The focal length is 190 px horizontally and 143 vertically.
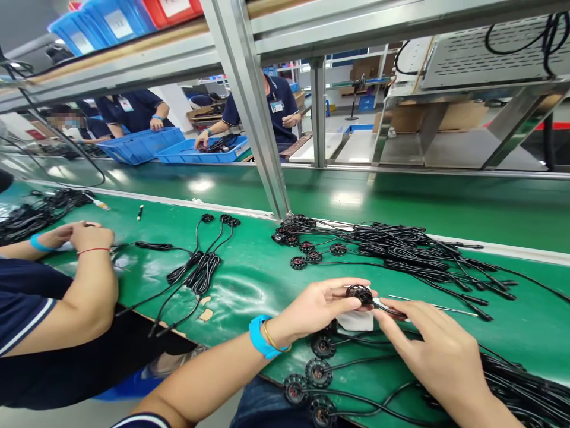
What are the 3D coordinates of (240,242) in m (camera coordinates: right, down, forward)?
(-0.126, 0.107, 0.528)

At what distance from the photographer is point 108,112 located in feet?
4.75

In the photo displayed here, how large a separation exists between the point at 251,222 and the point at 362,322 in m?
0.43

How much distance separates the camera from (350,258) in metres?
0.44

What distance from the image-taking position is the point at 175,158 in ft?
3.82

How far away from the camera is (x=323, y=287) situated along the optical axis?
0.29m

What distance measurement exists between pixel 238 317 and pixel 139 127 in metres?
1.97

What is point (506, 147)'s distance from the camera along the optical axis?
0.59 m

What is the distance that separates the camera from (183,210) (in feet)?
2.33

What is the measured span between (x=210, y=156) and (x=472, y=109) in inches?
55.25

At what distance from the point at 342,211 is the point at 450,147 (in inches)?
24.80

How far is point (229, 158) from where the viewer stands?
103.3 centimetres

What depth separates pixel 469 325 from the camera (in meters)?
0.31

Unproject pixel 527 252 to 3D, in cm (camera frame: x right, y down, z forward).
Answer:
(52.7, 11.1, 40.5)

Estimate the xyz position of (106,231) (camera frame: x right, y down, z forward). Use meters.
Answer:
(-0.495, 0.063, 0.514)

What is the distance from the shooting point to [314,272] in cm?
41.9

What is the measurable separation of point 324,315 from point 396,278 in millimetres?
219

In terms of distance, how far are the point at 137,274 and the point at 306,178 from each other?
0.72 metres
